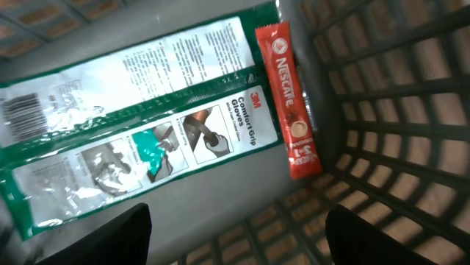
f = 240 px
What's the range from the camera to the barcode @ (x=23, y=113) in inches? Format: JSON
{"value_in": 8}
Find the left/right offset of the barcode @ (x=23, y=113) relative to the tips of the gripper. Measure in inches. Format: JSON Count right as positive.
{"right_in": -7}
